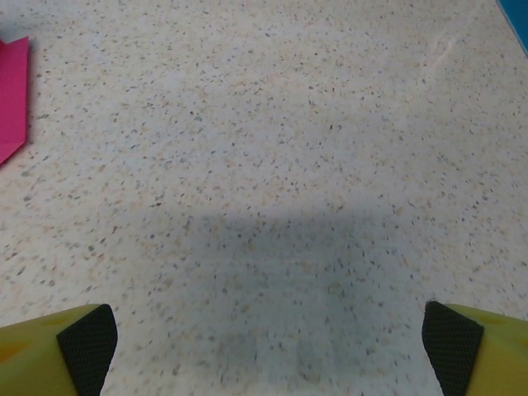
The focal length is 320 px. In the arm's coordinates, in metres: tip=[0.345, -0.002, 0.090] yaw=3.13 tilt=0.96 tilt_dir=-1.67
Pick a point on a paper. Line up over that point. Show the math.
Paper: pixel (13, 54)
Spot straight below the gripper: (251, 344)
Offset right in the picture ~ -0.172 m
Offset up in the picture ~ 0.187 m
Picture right, in the arm's axes = (cos(yaw), sin(yaw)) = (cos(3.13), sin(3.13)) = (-1.000, 0.012)
Picture up, in the arm's axes = (-sin(yaw), cos(yaw)) = (-0.012, -1.000)
Move = offset right * picture right + offset up * picture up = -0.172 * (-1.000, 0.012) + 0.187 * (-0.012, -1.000) = (0.170, -0.189) m
Target = tip + move = (0.345, -0.002) + (0.170, -0.189) = (0.515, -0.191) m
Length of the move = sqrt(0.170**2 + (-0.189)**2) = 0.254 m
Lined up before the move (within 0.02 m)? 0.254 >= 0.02, so no
